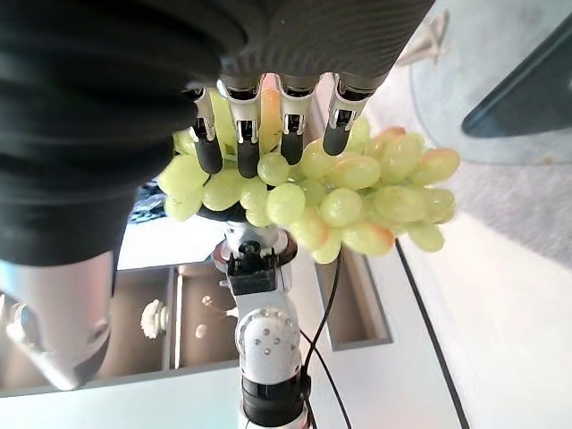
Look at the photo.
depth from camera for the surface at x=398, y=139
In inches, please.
Its depth is about 5.9 inches.
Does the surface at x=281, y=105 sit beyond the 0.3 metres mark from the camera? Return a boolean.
false
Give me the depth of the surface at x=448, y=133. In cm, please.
Somewhere near 70.6 centimetres.
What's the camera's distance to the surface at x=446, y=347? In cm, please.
I'd say 132.1 centimetres.
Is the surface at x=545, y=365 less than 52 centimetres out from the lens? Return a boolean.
false
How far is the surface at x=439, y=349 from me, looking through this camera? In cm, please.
That's 130.8 centimetres.
